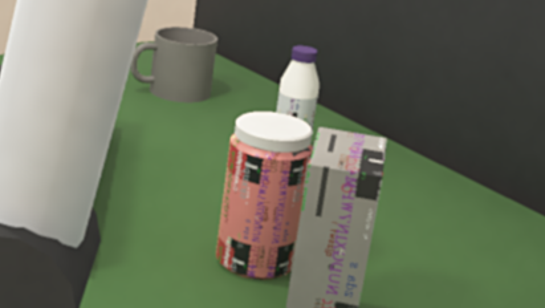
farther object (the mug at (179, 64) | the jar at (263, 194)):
mug
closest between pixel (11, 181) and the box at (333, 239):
pixel (11, 181)
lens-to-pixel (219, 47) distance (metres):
1.792
